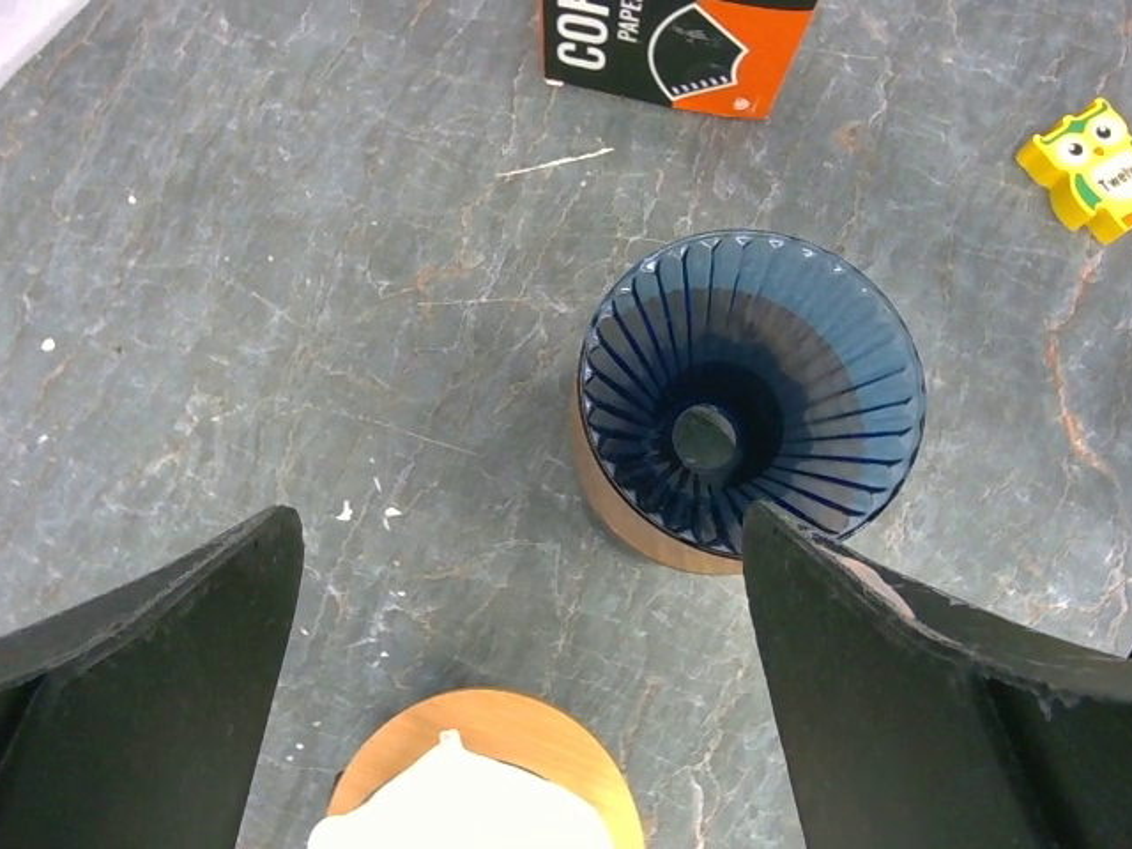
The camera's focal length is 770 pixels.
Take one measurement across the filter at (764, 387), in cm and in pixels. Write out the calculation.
Physical size ≈ 9.8 cm
Opposite edges: (575, 447), (911, 342)
Size in pixels = √((911 − 575)² + (447 − 342)²) = 352 px
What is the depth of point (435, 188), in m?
0.44
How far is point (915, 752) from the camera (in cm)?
8.3
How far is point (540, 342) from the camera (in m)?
0.42
